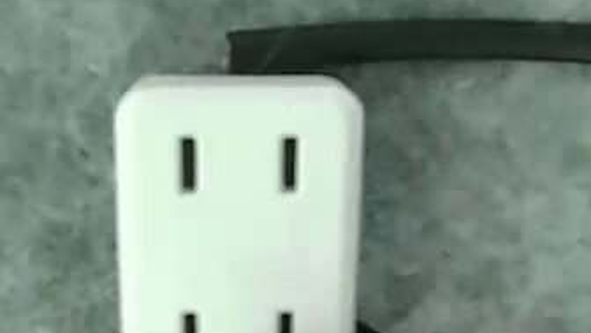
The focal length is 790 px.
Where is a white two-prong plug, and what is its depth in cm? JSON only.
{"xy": [240, 170], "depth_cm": 9.5}
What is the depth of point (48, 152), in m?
0.117
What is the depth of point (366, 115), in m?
0.117
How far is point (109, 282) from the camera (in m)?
0.123
